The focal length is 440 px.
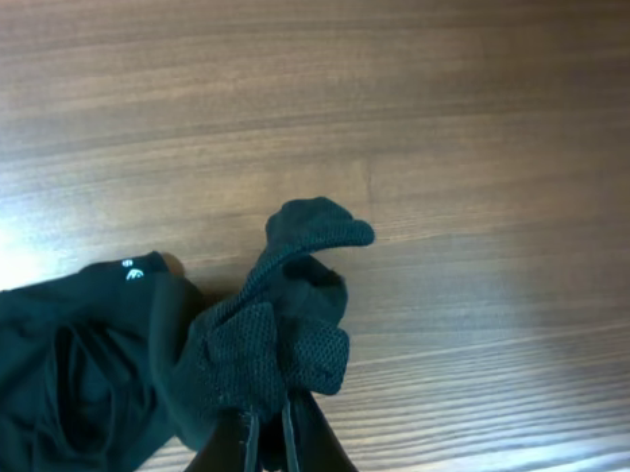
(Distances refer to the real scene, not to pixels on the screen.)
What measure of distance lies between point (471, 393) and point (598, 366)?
0.14 metres

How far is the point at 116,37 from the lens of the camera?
50.9 centimetres

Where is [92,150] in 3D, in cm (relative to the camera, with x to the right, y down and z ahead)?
(-25.4, -9.8, 47.6)

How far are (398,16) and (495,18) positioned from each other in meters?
0.12

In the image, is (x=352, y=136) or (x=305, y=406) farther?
(x=352, y=136)

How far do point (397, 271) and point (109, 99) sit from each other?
0.38 metres

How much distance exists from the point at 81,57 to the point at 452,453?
603 millimetres

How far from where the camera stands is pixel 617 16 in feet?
1.92

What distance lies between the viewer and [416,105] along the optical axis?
0.53 meters

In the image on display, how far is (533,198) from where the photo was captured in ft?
1.70

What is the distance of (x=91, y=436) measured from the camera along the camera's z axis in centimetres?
41.2

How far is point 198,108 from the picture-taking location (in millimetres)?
500

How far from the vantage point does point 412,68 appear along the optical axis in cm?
53.9

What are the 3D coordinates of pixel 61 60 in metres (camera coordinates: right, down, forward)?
(-0.304, -0.211, 0.496)

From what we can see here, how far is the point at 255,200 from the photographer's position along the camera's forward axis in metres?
0.48

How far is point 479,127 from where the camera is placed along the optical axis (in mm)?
530

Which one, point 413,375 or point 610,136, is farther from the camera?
point 610,136

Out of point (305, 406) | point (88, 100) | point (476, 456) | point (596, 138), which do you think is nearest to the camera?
point (305, 406)

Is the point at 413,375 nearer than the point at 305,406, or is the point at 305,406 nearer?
the point at 305,406

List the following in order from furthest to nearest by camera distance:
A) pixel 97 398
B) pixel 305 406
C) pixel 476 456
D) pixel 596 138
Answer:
pixel 596 138 > pixel 476 456 > pixel 97 398 > pixel 305 406

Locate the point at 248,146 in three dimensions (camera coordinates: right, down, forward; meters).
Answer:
(-0.077, -0.103, 0.496)

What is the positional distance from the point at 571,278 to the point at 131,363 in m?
0.48

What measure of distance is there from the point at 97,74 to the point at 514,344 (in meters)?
0.56
